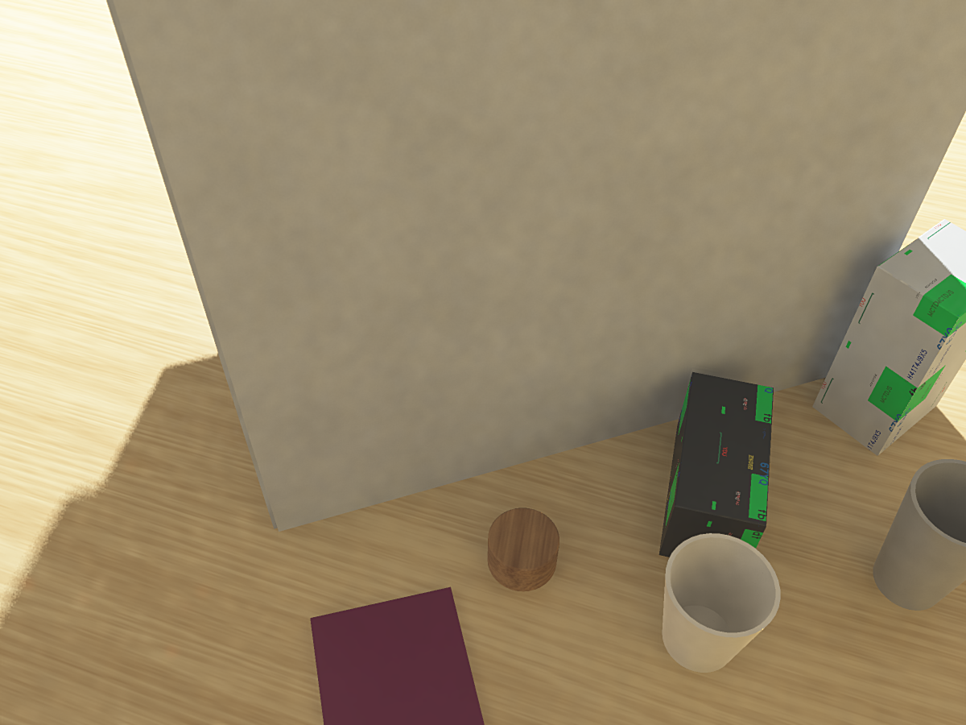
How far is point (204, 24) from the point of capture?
38.3cm

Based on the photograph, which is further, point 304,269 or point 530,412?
point 530,412

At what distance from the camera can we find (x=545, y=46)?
0.446 meters

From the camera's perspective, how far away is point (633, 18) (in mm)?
452

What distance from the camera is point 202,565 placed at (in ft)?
2.157

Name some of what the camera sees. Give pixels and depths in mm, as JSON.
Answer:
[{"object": "cylinder", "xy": [522, 549], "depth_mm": 632}, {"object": "box", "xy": [902, 341], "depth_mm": 654}]

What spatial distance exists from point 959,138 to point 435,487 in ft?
2.488

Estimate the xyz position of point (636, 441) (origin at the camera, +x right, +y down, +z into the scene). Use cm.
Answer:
(12.7, 6.6, 73.6)

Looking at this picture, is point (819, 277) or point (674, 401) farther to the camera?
point (674, 401)

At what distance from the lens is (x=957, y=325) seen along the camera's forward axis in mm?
620

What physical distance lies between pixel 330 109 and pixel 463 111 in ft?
0.227

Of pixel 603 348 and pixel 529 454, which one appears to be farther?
pixel 529 454

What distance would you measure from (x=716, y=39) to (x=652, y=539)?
0.366 meters

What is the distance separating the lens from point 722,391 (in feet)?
2.243

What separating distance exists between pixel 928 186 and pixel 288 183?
1.492 ft

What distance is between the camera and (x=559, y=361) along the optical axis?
0.639 metres

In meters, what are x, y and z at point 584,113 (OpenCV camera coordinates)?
(0.055, -0.136, 0.485)

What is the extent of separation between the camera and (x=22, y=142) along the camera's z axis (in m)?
1.002
